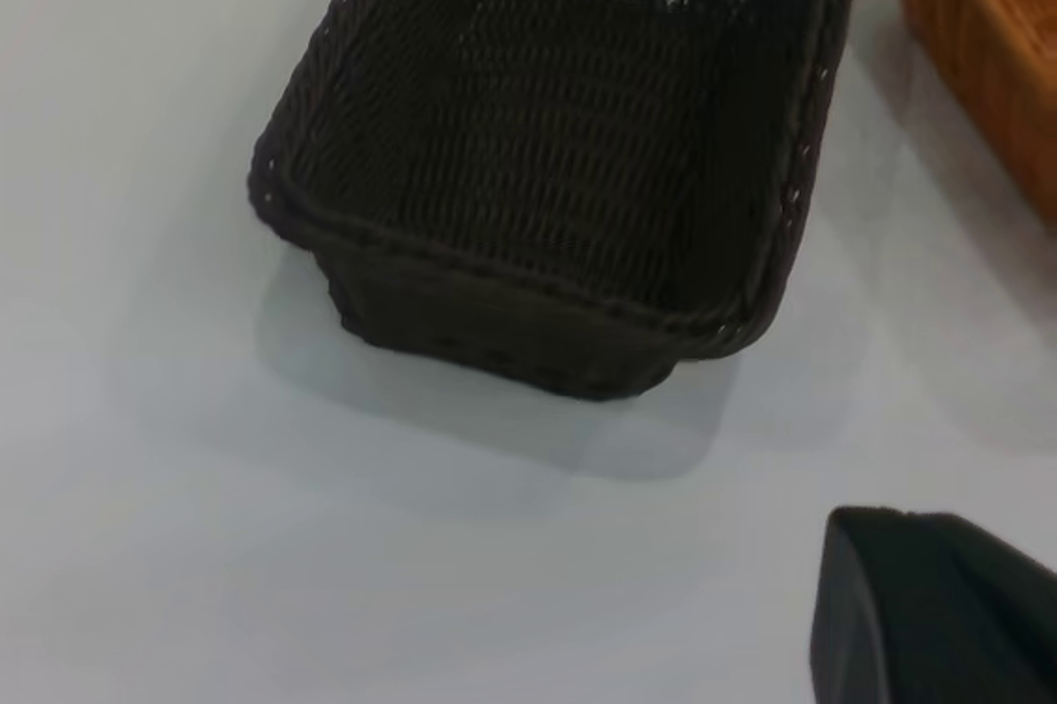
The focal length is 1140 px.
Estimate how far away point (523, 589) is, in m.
0.43
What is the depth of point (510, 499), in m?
0.46
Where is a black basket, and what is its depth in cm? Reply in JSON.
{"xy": [540, 144], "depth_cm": 55.0}
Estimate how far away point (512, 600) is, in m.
0.43
